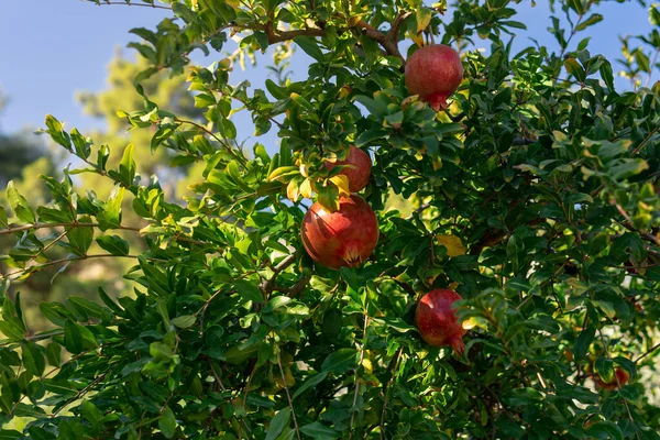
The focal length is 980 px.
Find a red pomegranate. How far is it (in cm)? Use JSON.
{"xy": [340, 233], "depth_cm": 107.0}
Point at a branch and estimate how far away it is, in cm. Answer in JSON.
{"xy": [321, 32], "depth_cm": 117.2}
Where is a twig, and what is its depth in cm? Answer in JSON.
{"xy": [216, 138], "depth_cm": 115.6}
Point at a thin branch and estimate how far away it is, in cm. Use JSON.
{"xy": [387, 389], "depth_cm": 113.1}
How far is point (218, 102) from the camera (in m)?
1.158
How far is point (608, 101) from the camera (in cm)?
116.7
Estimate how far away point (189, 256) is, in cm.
114.6
